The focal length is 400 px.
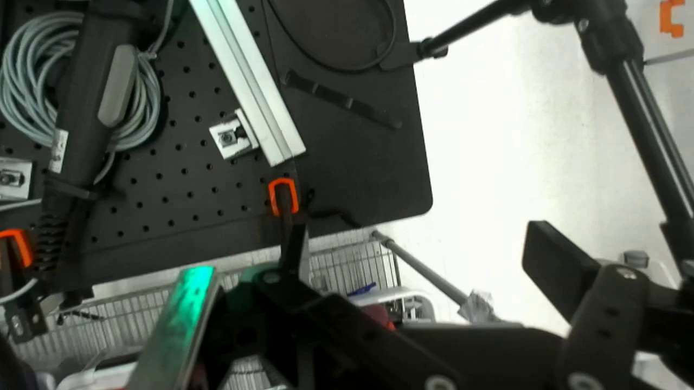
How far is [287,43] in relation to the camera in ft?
1.32

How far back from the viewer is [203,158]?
40.0 cm

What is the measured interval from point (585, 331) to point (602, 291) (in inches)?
0.94

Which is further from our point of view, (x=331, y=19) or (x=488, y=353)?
(x=331, y=19)

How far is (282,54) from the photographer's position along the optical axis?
1.319 feet

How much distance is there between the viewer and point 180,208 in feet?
1.32

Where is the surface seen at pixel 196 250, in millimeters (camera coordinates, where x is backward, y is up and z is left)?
(-407, -55, 156)

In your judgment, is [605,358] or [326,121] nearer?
[605,358]

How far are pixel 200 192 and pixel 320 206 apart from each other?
0.12 m

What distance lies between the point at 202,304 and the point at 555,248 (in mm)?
115

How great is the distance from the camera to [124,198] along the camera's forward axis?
392 mm

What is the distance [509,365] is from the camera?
84 millimetres

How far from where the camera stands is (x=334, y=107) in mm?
416

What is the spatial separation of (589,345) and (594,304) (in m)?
0.02

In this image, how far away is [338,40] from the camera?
41.0 cm

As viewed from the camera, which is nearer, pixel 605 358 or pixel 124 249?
pixel 605 358

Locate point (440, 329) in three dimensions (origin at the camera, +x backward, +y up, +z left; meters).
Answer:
(-0.096, -0.032, -0.022)

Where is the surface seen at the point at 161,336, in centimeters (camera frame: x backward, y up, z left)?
(-9.0, -3.2, 4.2)

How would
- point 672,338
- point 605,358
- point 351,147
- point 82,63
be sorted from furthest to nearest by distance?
point 351,147
point 82,63
point 672,338
point 605,358

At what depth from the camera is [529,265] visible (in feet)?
0.52

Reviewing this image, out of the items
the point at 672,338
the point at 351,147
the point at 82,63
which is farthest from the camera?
the point at 351,147

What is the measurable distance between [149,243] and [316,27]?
0.907 feet

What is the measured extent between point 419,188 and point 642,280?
1.074ft
